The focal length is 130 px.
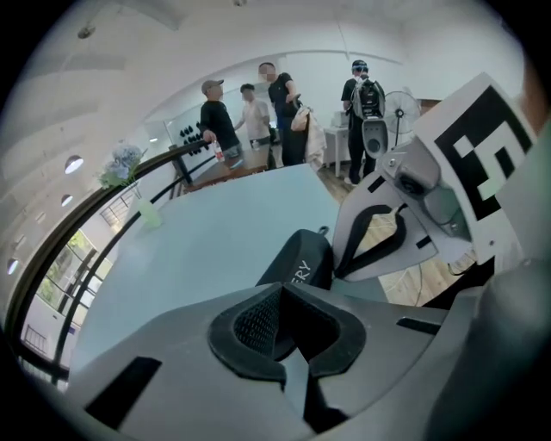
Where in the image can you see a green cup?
[147,214]

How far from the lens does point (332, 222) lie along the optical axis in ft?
0.774

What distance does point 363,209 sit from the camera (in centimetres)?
10.5

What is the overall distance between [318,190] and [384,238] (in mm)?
1065

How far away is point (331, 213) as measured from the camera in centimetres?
25.6

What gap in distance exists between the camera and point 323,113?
6.009 ft

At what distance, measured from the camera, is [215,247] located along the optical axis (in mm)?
248

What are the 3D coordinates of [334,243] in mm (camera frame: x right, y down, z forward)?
(59, 26, 131)

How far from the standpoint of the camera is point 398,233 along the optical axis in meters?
0.087

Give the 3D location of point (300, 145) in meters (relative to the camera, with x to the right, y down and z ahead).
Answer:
(0.169, -0.575, 0.927)

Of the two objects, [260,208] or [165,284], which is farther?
[260,208]

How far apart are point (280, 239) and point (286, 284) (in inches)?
5.24

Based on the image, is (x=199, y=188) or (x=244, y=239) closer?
(x=244, y=239)

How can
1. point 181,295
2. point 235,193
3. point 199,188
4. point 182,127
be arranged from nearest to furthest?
point 181,295 → point 235,193 → point 199,188 → point 182,127

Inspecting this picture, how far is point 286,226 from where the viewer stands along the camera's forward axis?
0.834ft

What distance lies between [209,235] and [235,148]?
1.559m

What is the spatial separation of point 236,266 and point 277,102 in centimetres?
178.7

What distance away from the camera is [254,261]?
206 mm
